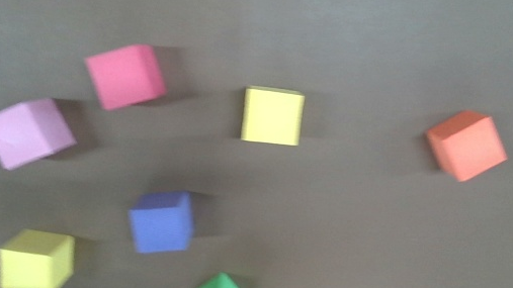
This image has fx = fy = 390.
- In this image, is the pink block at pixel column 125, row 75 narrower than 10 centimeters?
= Yes
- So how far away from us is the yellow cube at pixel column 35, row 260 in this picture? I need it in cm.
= 49.1
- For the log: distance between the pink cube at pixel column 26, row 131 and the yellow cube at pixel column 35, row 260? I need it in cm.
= 16.6
